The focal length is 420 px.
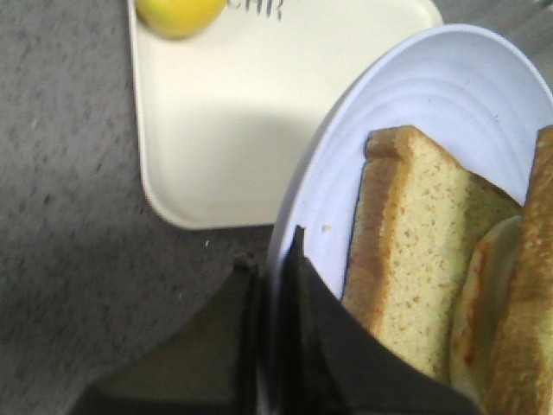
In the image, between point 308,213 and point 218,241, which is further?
point 218,241

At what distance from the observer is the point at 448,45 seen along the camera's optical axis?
16.9 centimetres

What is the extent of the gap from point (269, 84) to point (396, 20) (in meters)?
0.190

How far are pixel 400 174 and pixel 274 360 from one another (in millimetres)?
94

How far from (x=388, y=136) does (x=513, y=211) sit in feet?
0.289

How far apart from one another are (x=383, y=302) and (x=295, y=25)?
0.265m

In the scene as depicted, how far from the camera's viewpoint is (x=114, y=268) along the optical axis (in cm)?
22.9

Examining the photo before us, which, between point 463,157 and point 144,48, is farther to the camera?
point 144,48

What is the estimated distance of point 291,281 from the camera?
0.107 metres

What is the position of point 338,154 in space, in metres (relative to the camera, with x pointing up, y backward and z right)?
(0.014, -0.169, 0.024)

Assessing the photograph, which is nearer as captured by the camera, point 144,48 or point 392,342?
point 392,342

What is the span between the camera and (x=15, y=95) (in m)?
0.222

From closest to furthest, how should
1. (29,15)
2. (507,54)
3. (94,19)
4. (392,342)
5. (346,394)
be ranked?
(346,394) → (392,342) → (507,54) → (29,15) → (94,19)

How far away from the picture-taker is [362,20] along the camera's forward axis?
405 mm

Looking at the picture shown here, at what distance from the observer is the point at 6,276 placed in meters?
0.202

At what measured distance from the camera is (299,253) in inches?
4.43

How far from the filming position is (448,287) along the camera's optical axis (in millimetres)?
183

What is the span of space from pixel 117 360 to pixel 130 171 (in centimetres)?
10.2

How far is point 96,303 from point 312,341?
0.179 metres

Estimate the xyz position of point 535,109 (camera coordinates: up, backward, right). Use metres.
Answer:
(0.039, -0.213, 0.129)

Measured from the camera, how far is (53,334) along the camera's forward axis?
8.19 inches

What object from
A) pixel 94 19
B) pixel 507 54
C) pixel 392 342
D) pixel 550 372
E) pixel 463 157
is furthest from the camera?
pixel 94 19

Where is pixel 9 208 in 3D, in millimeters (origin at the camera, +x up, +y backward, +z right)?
(-10, -208, -130)
